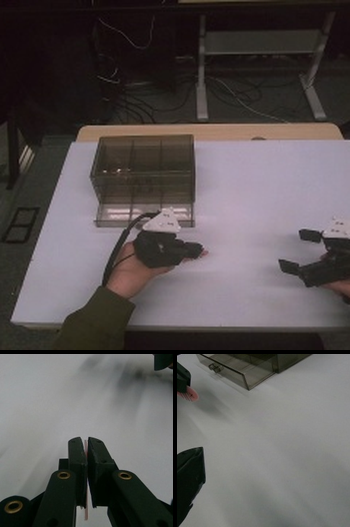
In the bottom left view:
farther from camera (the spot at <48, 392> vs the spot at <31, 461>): The spot at <48, 392>
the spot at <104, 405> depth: 242 mm
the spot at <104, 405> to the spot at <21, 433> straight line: 130 mm
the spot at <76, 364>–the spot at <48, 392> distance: 105 mm
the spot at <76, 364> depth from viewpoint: 295 mm
